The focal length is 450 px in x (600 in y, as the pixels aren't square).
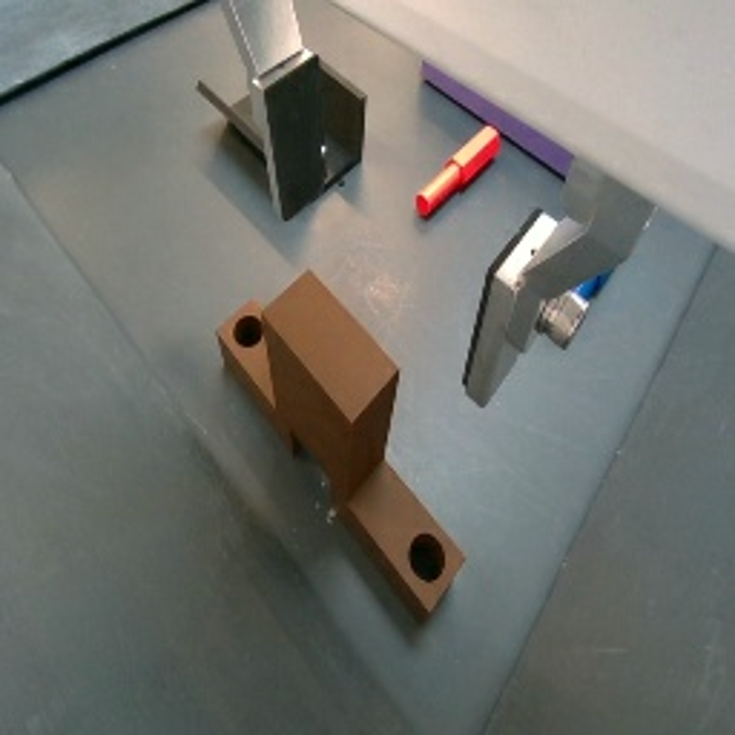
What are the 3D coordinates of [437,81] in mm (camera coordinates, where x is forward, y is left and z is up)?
(456, -80, 219)

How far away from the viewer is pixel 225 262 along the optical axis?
0.350m

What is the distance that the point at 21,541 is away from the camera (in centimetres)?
17.2

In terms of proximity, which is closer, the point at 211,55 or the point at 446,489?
the point at 446,489

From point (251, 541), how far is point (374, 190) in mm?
252

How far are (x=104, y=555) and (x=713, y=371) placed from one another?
35.7 cm

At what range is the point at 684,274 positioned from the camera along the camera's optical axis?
0.374 m

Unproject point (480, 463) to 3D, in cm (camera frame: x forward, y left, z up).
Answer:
(29.2, -7.9, -4.7)

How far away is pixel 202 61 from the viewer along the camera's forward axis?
460 mm

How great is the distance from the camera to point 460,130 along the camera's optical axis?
0.437 metres

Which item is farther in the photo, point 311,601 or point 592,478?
point 592,478

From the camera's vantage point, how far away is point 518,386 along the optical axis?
0.318 metres

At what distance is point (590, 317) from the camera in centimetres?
34.8

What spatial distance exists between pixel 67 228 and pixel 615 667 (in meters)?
0.427

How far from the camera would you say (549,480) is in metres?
0.289

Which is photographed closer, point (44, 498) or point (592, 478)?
point (44, 498)

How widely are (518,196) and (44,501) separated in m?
0.383

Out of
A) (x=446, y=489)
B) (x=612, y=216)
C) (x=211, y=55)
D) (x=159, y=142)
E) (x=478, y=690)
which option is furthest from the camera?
(x=211, y=55)

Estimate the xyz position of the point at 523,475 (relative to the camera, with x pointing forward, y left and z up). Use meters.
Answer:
(0.290, -0.107, -0.053)

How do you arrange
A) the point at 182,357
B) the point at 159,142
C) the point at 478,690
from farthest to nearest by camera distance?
1. the point at 159,142
2. the point at 182,357
3. the point at 478,690

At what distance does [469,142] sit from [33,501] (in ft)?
1.214

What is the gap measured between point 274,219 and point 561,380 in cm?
24.3

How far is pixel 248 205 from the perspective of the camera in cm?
37.7
